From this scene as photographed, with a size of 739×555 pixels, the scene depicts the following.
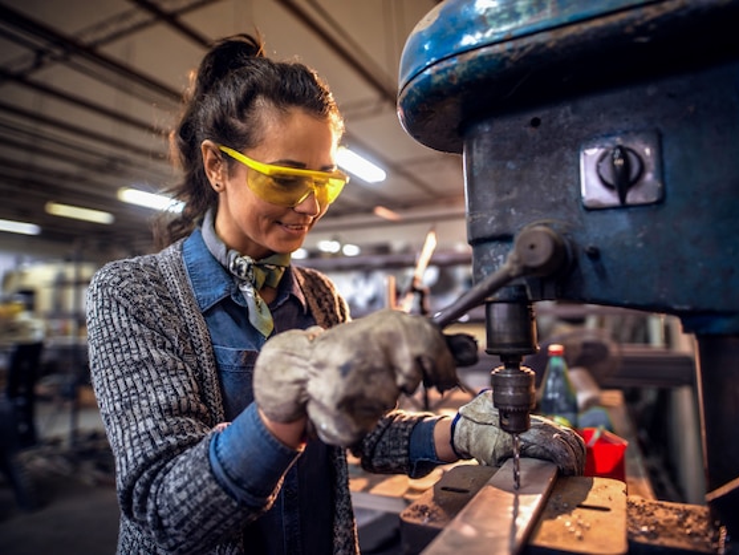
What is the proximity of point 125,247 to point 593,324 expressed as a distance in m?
7.06

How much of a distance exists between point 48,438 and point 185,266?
6769 millimetres

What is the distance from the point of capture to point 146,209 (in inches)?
452

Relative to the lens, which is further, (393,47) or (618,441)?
(393,47)

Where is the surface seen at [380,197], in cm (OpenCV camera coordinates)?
(25, -189, 1143)

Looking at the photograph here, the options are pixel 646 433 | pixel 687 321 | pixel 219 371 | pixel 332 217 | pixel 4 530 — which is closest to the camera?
pixel 687 321

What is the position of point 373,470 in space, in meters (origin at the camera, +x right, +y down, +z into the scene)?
(0.01, 0.50, 1.26)

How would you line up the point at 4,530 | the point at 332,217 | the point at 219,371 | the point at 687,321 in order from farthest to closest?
the point at 332,217 → the point at 4,530 → the point at 219,371 → the point at 687,321

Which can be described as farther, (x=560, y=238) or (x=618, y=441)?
(x=618, y=441)

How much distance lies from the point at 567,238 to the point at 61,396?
9.06 meters

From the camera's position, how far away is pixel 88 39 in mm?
5138

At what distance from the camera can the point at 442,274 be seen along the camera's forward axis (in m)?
8.33

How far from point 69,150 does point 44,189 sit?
7.97 ft

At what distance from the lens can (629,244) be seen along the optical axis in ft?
2.10

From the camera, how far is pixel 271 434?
28.7 inches

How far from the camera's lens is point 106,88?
20.6 feet

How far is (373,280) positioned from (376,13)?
130 inches

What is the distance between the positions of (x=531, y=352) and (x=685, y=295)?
0.22 m

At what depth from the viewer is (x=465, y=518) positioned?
0.67 m

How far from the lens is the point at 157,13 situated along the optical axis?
4.63 metres

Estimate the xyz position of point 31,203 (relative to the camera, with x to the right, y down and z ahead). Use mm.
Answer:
(-7815, -1703, 11458)

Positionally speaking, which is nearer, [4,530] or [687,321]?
[687,321]

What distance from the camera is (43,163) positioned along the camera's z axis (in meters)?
9.08
